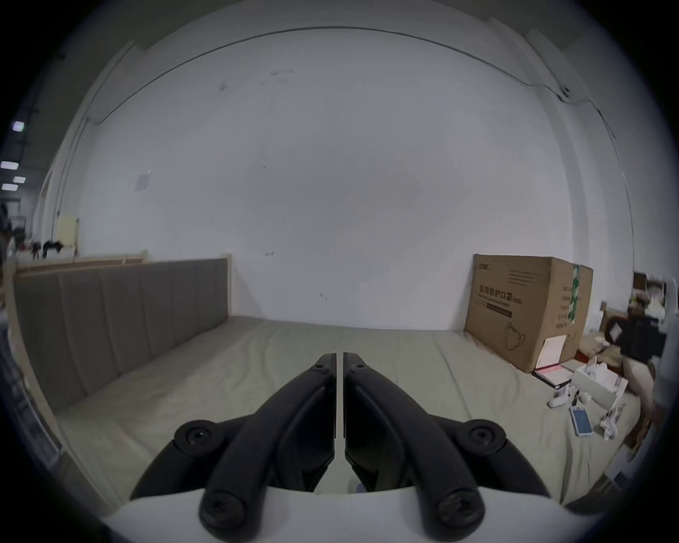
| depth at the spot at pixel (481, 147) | 1.02 m |
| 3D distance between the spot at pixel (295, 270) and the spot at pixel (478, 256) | 1.13 m |
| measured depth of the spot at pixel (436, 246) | 1.10 m |
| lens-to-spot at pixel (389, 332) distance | 1.07 m |
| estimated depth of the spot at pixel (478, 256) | 1.06 m |
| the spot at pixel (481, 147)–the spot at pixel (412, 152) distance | 0.59 m |
